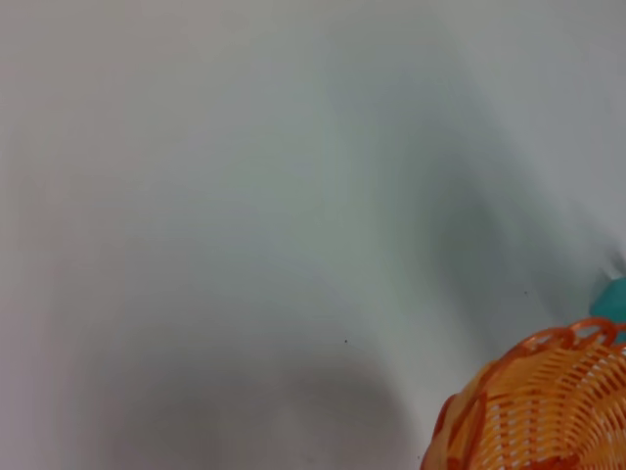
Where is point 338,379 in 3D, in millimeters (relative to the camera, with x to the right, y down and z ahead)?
(14, 73, 320)

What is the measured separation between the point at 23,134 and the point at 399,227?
0.199 m

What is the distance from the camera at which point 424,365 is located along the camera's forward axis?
33.4cm

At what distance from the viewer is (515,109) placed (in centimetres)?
37.1

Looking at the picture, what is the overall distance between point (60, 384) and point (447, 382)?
201mm

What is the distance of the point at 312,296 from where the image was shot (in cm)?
32.1

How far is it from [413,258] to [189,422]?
14.9 cm

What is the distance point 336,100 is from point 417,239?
0.091 m

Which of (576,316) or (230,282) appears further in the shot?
(576,316)

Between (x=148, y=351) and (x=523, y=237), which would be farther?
(x=523, y=237)

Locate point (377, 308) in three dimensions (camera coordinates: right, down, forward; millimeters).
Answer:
(36, 37, 331)

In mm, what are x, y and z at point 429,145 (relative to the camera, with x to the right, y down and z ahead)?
(69, -57, 352)

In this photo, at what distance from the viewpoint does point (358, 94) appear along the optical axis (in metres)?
0.343

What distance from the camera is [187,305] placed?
30.2 centimetres

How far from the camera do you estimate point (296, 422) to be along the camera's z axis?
1.020 feet

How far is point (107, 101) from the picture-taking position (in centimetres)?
30.3

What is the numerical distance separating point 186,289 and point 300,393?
80mm

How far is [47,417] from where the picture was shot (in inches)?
10.98

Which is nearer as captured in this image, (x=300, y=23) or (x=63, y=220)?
(x=63, y=220)

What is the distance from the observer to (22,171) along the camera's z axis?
0.947 ft

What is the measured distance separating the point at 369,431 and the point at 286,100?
185 mm
